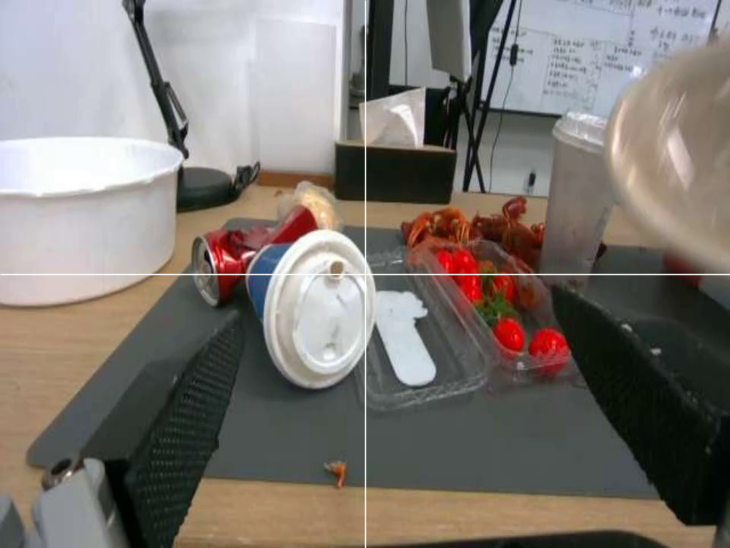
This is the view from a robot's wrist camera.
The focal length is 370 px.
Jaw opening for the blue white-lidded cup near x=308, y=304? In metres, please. 0.089
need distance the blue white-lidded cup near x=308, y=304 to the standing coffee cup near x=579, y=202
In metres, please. 0.337
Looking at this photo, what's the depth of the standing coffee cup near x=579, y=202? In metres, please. 0.421
